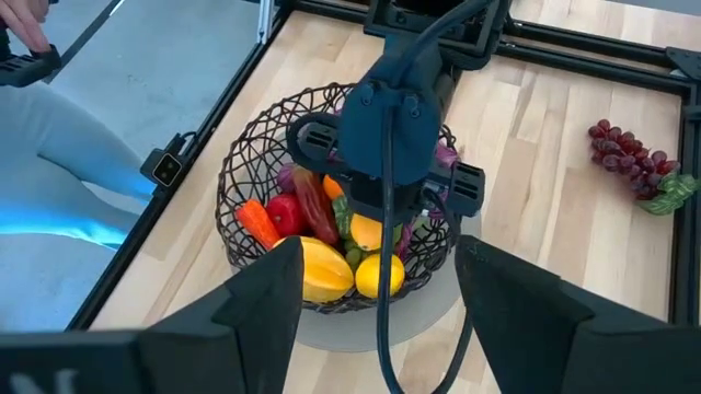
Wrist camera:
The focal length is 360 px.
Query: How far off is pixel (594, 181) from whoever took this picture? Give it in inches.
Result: ~20.7in
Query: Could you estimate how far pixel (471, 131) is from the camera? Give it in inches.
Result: ~22.8in
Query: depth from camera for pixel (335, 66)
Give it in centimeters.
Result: ~66.9cm
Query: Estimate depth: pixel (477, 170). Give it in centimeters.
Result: ~34.5cm
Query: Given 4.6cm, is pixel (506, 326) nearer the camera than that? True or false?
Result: false
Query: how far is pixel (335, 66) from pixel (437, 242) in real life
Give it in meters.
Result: ~0.410m
